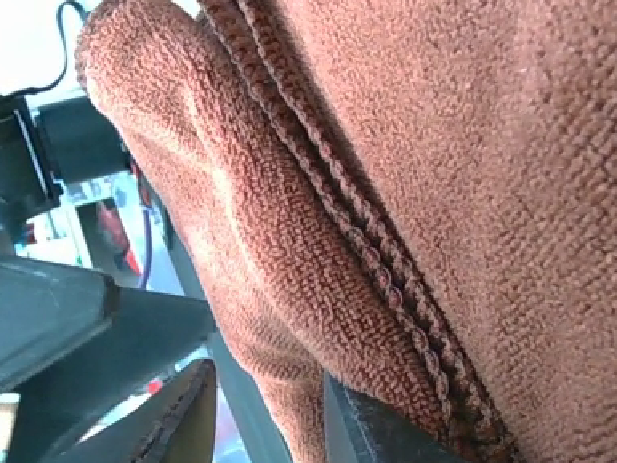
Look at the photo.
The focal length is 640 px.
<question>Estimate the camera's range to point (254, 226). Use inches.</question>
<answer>Its depth is about 5.3 inches.</answer>
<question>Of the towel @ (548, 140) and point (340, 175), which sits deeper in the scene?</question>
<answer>That's point (340, 175).</answer>
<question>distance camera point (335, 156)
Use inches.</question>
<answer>Maybe 5.5 inches.</answer>
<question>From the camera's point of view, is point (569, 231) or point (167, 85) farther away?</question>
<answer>It's point (167, 85).</answer>
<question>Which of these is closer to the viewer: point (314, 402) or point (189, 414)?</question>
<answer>Point (189, 414) sits closer.</answer>
